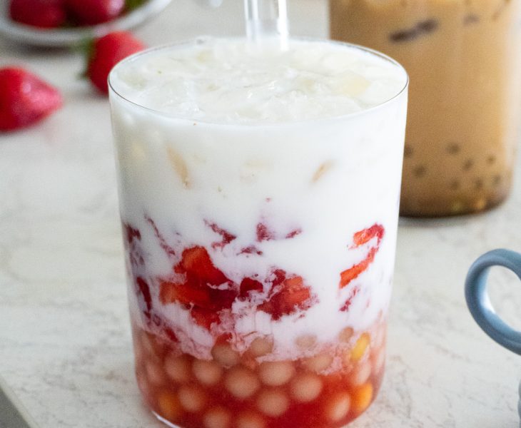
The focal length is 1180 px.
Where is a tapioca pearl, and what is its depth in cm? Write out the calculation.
Position in the image: (241, 382)
Edges: (225, 376), (258, 389)
Apparent size = √((258 - 225)² + (389 - 376)²) = 35 px
True size ≈ 1.0 cm
Depth = focal length × true size / apparent size = 1180 × 1.0 / 35 = 33.7 cm
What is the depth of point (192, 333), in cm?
33.2
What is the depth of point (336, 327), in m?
0.33
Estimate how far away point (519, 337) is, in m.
0.33
